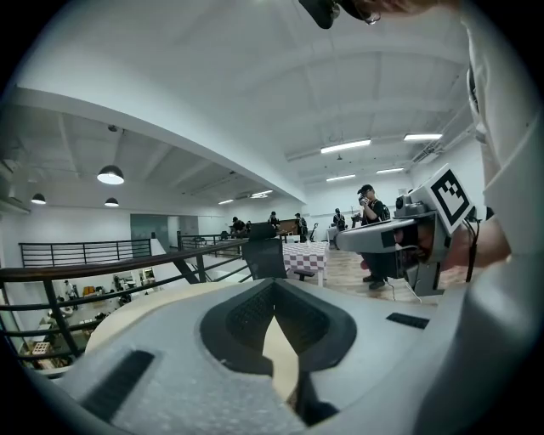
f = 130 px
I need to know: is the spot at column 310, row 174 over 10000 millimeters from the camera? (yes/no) no
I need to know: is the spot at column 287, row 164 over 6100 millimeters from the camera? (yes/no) no
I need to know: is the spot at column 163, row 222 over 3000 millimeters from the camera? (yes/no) yes
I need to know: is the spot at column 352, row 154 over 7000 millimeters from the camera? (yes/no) no
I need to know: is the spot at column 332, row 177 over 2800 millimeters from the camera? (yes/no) yes
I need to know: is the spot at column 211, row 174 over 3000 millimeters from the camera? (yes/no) yes
